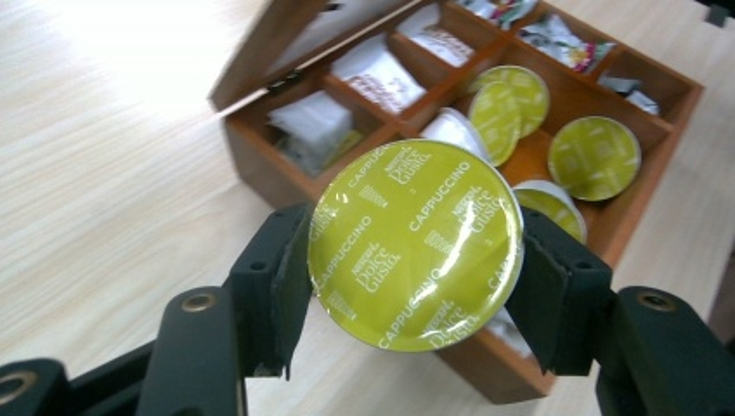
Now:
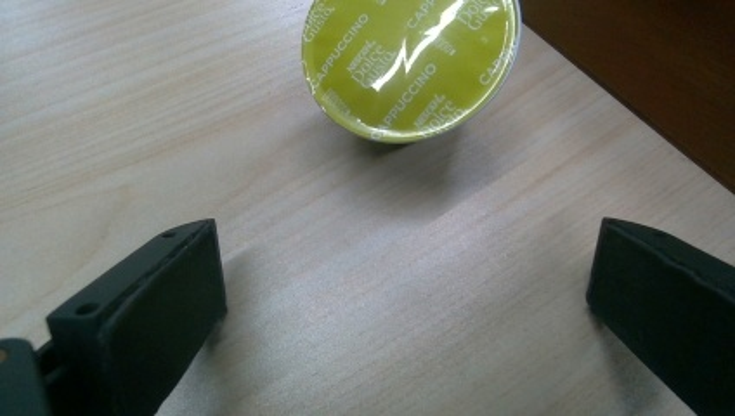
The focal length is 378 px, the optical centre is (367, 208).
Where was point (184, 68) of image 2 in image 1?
[10, 278]
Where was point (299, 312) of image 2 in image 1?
out of view
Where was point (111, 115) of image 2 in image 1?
out of view
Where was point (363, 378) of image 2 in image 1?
out of view
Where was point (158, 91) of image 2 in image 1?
out of view
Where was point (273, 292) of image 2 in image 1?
out of view
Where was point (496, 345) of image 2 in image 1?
out of view
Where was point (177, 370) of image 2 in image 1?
on the gripper
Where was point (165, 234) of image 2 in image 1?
on the gripper
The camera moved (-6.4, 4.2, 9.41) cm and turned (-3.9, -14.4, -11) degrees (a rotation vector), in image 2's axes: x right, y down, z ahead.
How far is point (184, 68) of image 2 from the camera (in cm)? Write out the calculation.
Match in image 1: (10, 278)
Lens distortion: small
Without the rotation = (10, 278) rotated by (3.9, 14.4, 11) degrees = (155, 193)
Shift in y = 193 - 68 = 125 px
Pixels from centre = 193 - 208 = -15 px
Depth = (focal length * move down - pixels from centre * move ahead) / shift = (378 * 4.2 - (-15) * 9.41) / 125 = (1587.6 - (-141.15)) / 125 = 1728.75 / 125 = 13.8 cm
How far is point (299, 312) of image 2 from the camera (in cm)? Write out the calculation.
Match in image 1: out of view, so can't triangulate
Depth ~ 9.9 cm
